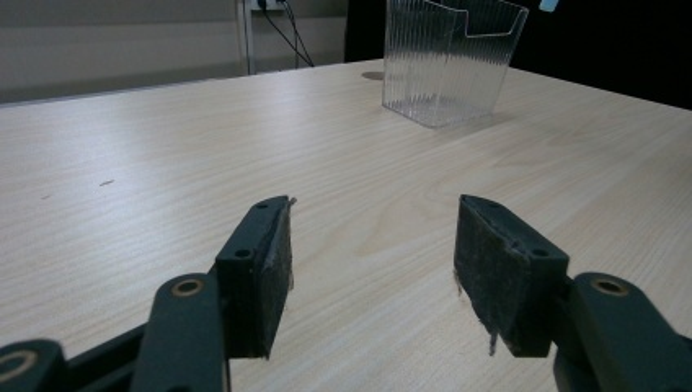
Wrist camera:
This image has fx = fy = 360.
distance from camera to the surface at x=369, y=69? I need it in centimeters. ~54.0 centimeters
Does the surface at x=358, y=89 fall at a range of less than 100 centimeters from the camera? yes
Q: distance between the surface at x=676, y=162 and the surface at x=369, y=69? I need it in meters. ~0.381 meters
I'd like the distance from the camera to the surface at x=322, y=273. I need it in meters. ~0.178 meters
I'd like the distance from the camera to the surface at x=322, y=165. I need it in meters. ~0.273 meters
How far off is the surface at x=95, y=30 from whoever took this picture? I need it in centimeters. ~125.6 centimeters
